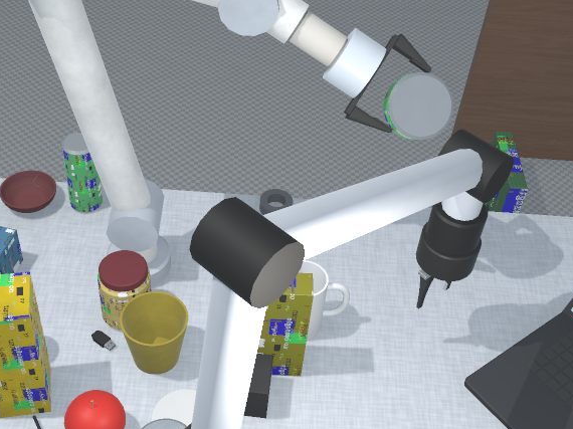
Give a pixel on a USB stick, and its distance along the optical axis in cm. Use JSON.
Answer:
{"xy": [103, 340], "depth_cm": 118.1}

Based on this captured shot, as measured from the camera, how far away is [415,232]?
4.569 ft

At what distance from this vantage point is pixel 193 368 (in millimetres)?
1171

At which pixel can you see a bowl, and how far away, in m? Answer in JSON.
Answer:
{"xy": [28, 191], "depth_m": 1.385}

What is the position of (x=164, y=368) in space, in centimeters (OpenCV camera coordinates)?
(-16.9, 21.3, 114.9)

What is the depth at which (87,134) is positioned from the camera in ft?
3.52

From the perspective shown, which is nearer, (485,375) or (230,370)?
(230,370)

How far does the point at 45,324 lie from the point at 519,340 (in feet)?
2.30

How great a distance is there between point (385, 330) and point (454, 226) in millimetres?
275

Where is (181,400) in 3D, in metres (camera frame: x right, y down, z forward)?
(-0.143, 0.252, 1.128)

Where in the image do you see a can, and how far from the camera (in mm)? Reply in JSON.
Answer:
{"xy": [80, 175], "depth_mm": 1302}

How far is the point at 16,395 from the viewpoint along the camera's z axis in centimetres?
106.3

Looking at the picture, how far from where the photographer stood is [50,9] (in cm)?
93.7

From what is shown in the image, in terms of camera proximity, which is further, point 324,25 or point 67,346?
point 67,346

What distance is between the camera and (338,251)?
4.425 ft

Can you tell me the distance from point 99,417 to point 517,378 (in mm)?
583

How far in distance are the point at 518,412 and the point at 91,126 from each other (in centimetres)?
69.2

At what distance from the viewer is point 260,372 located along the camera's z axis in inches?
43.37

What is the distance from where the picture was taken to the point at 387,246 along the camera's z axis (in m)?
1.36
